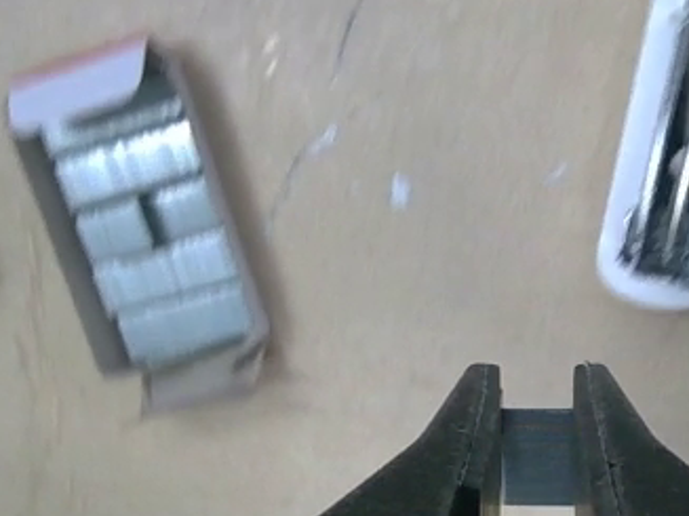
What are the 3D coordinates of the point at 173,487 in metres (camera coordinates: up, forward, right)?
(-0.060, 0.250, -0.043)

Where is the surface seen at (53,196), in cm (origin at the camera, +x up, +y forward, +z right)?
(1.4, 23.5, -6.6)

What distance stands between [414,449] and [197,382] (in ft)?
0.47

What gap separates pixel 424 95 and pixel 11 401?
0.13m

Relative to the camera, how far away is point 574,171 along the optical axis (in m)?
0.21

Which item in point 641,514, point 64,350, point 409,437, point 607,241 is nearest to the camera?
point 641,514

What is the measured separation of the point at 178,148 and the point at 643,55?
10.8 cm

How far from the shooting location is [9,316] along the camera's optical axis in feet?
0.83

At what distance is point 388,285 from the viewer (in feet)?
0.74

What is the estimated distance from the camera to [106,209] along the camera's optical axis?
0.764ft

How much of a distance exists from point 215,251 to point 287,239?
1.7 cm

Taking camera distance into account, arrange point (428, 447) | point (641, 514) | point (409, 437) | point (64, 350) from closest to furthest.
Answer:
point (641, 514) → point (428, 447) → point (409, 437) → point (64, 350)

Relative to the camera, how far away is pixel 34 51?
0.788ft

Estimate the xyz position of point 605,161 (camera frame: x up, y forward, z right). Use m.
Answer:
(0.023, 0.205, 0.060)

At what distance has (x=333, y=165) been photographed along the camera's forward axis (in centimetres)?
22.4

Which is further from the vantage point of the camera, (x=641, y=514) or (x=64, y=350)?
(x=64, y=350)

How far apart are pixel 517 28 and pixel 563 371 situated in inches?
3.21

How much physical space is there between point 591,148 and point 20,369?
0.16 m

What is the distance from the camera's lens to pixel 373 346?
228 millimetres

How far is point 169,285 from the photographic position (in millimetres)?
232

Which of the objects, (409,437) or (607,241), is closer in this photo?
(607,241)

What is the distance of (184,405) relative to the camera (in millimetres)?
244

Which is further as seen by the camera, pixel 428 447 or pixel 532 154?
pixel 532 154
